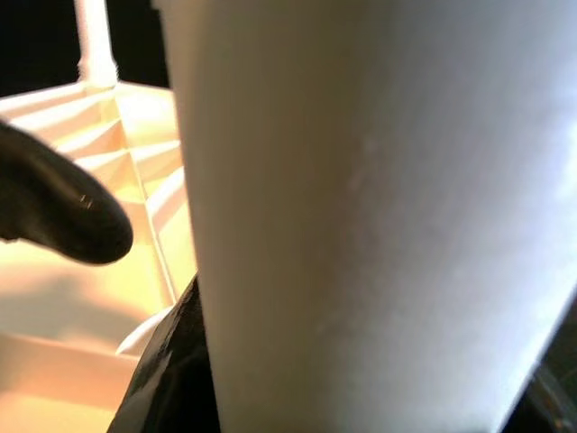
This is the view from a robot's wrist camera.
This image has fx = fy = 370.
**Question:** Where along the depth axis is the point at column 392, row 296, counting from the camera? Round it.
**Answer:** About 5cm.

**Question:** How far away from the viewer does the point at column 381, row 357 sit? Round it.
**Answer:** About 6cm.

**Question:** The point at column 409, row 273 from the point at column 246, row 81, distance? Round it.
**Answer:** About 4cm.

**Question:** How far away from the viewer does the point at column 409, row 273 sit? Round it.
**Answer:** About 5cm.

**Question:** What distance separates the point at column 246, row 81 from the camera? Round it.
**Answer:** About 5cm.

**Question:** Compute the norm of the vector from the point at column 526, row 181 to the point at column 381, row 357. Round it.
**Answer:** About 3cm.

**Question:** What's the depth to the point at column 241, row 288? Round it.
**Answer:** About 6cm.

